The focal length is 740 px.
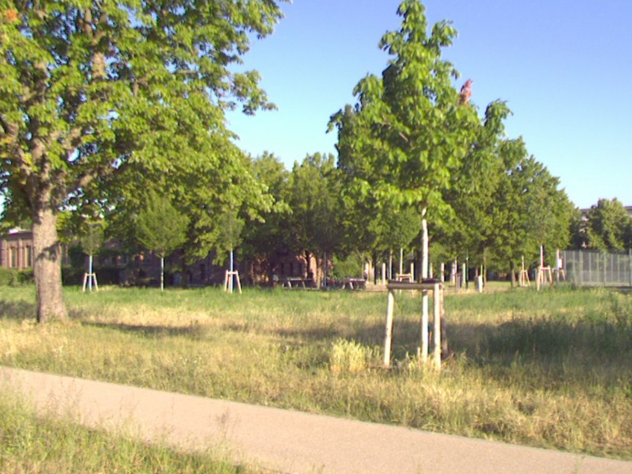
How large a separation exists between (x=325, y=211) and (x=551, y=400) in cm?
3863

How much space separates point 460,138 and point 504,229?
37225 mm

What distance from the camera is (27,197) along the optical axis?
16690mm

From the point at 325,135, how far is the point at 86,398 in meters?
4.43

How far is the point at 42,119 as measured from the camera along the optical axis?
42.5 ft

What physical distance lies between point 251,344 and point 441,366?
517cm

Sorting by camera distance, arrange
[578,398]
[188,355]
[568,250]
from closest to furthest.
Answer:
1. [578,398]
2. [188,355]
3. [568,250]

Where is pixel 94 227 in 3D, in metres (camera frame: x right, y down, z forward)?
(-4.94, -0.21, 16.83)

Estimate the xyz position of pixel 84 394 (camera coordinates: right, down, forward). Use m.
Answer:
(-3.05, 2.03, 9.86)

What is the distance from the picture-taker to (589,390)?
7653 millimetres

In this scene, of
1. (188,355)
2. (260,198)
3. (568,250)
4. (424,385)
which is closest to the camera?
(424,385)

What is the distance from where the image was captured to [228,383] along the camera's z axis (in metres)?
9.06

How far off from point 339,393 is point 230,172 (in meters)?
6.26

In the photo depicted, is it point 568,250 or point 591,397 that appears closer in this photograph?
point 591,397

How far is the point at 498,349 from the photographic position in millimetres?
10774

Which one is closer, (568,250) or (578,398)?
(578,398)

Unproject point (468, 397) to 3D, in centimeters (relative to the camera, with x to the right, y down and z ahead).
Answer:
(158, 161, 760)

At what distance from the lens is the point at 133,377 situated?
10.5 metres

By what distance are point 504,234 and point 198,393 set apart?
39322mm

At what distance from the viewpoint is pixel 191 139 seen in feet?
44.7

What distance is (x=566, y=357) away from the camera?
34.8 feet

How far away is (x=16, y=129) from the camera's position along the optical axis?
12.3 m

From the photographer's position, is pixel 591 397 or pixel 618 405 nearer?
pixel 618 405
